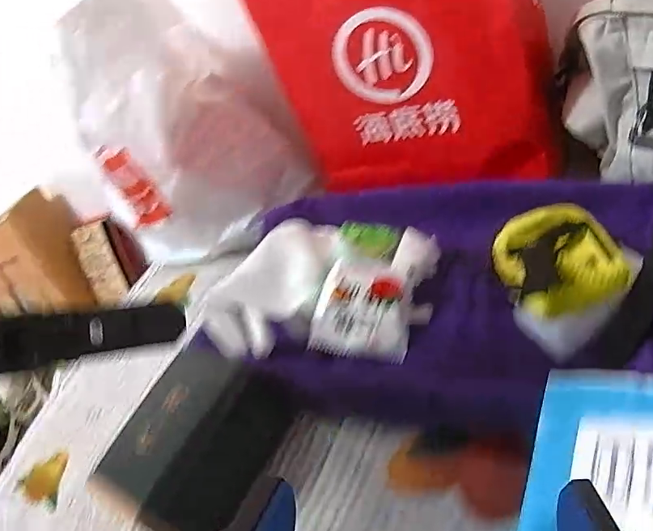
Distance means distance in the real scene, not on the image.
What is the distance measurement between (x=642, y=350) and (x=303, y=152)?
39.6 cm

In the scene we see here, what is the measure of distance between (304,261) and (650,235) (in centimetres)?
23.6

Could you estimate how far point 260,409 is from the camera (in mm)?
293

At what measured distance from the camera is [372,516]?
9.45 inches

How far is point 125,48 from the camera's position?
40.7cm

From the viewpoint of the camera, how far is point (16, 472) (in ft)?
1.38

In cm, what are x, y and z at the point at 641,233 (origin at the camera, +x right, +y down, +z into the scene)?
(21.5, -3.1, 29.8)

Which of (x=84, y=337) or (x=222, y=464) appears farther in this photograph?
(x=222, y=464)

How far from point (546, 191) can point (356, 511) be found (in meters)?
0.27

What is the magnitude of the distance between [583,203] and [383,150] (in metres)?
0.19

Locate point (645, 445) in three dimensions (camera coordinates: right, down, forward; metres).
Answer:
(0.118, 0.065, 0.149)

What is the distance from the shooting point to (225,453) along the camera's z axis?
0.885 ft

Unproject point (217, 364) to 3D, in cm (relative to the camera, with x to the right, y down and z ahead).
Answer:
(-6.8, 5.8, 29.8)

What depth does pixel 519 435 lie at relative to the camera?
0.24 m

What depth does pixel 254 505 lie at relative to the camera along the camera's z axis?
9.8 centimetres

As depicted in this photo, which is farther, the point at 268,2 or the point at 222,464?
the point at 268,2

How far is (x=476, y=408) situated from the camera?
0.24 meters

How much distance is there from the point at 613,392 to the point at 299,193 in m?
0.40

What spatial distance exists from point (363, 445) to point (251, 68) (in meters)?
0.48

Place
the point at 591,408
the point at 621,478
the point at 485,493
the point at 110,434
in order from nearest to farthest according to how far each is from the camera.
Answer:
the point at 621,478 → the point at 591,408 → the point at 485,493 → the point at 110,434

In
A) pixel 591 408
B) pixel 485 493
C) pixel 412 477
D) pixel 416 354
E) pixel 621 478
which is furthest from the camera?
pixel 416 354

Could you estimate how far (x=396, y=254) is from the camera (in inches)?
14.38

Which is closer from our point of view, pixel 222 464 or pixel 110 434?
pixel 222 464
